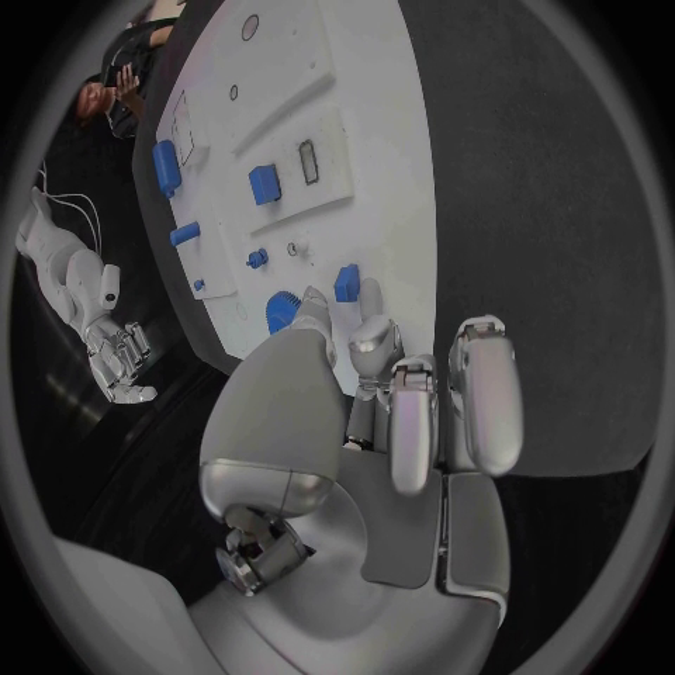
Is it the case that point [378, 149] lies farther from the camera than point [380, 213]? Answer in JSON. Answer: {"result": false}
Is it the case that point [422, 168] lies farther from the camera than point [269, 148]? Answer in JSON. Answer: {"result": false}
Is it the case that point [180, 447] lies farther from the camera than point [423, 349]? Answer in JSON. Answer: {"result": true}
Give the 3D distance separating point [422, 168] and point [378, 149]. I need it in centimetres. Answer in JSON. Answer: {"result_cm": 2.8}
